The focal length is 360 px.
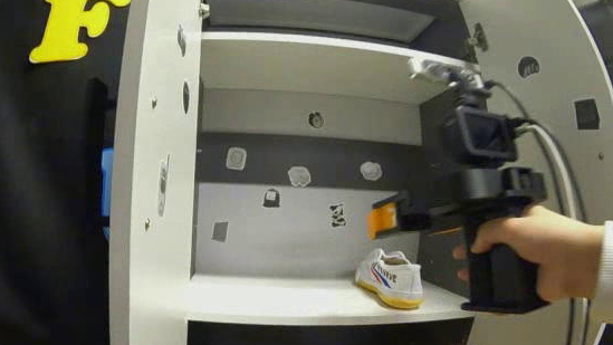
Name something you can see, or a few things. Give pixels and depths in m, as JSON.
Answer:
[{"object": "shoe cabinet", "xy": [327, 141], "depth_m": 0.766}]

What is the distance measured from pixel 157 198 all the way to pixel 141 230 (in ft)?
0.16

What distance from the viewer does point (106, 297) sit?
0.76 metres

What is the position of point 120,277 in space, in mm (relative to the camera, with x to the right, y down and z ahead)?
(-111, 73, 187)

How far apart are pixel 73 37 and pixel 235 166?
64.7cm

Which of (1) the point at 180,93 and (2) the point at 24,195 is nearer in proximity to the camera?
(1) the point at 180,93

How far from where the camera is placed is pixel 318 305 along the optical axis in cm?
51.3

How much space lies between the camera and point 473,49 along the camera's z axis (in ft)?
1.83

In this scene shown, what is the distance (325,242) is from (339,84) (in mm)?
368

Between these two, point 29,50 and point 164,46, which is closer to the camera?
point 164,46

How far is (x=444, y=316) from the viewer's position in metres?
0.48

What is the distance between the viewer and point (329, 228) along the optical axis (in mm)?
750

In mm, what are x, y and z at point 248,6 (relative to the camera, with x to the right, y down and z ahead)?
(-91, -392, 663)

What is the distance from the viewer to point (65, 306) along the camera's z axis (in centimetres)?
69.2

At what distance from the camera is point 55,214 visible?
71.5cm

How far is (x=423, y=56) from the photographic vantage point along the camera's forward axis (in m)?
0.55

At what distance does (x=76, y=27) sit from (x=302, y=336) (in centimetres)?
108.6
